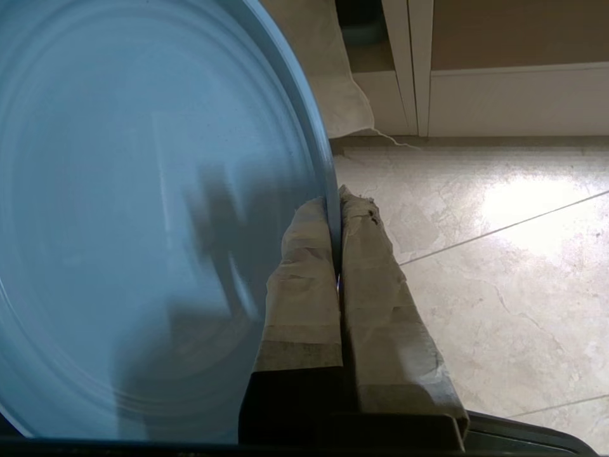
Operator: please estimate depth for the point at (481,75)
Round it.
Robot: Around 15 inches.
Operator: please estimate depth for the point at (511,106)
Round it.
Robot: Around 19 inches.
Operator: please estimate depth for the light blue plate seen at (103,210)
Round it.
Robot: Around 7 inches.
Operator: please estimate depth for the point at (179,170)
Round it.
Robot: Around 6 inches.
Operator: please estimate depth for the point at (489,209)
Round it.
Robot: Around 29 inches.
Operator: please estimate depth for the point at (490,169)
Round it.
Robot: Around 29 inches.
